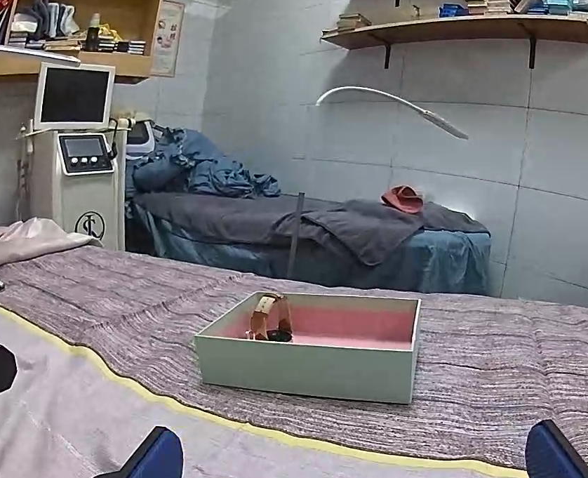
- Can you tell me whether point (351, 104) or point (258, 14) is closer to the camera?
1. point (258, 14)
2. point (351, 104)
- 2.
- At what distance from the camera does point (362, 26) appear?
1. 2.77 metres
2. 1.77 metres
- 2.
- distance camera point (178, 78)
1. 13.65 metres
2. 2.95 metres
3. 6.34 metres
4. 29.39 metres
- 2.
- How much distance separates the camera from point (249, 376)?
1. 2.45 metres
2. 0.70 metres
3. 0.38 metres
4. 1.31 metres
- 3.
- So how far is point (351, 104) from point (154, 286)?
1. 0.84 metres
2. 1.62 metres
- 2.
